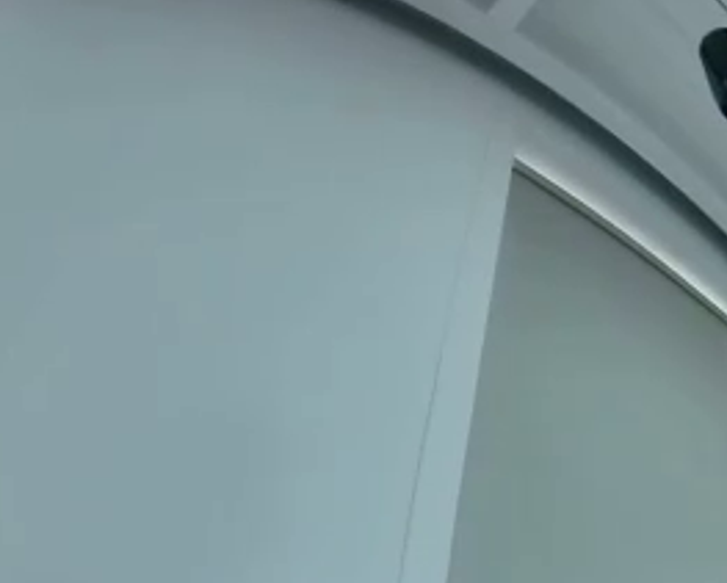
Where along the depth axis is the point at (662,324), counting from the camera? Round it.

135 centimeters

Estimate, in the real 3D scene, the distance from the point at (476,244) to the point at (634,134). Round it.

84 centimeters

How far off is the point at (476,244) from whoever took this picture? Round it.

104 centimeters

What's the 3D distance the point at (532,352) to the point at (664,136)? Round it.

111 centimeters

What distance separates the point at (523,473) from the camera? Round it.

92 centimeters

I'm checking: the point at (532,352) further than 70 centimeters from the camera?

yes

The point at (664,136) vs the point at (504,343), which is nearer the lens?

the point at (504,343)

